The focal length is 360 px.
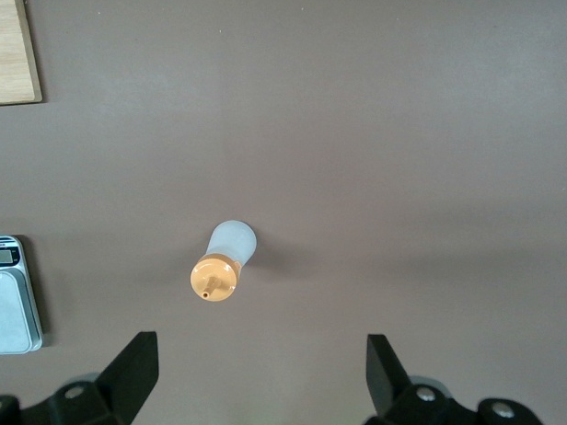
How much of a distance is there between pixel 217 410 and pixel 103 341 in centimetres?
23.5

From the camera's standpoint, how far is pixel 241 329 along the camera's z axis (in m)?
0.60

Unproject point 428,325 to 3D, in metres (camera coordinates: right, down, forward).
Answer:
(0.236, 0.183, 0.573)

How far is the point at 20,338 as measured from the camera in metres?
0.58

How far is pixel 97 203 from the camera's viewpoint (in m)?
0.57

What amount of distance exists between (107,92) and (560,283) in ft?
2.46

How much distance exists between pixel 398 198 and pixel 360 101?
0.501ft

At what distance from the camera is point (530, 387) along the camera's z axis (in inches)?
23.06

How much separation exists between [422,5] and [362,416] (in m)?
0.66

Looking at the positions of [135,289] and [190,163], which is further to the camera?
[135,289]

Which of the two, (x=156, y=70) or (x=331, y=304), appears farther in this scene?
(x=331, y=304)

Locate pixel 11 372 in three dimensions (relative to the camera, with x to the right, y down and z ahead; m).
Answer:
(-0.489, 0.288, 0.643)

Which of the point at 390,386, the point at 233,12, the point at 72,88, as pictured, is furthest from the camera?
the point at 72,88

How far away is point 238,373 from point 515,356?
0.46 metres

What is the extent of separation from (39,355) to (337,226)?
57.3 cm

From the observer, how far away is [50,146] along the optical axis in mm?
551

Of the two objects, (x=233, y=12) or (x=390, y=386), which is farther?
(x=233, y=12)

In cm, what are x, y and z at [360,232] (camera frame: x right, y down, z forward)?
(11.8, 3.0, 54.7)

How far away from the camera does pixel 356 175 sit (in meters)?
0.53

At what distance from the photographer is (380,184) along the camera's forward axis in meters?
0.53

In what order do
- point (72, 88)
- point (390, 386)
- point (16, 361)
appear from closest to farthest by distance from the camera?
point (390, 386), point (72, 88), point (16, 361)

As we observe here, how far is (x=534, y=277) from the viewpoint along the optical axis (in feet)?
1.79

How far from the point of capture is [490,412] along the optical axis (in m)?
0.09
